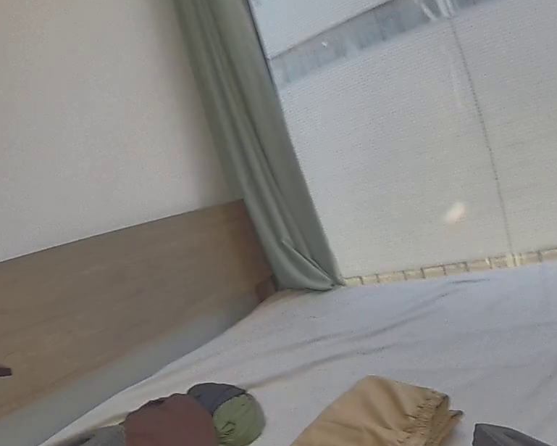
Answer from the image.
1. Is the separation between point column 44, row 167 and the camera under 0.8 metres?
No
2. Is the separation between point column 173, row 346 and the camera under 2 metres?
Yes
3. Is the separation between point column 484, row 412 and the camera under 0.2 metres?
No
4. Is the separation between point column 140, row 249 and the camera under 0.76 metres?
No
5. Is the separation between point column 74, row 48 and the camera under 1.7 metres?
Yes
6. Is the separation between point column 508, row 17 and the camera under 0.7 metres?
No
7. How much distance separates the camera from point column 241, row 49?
1.56 metres
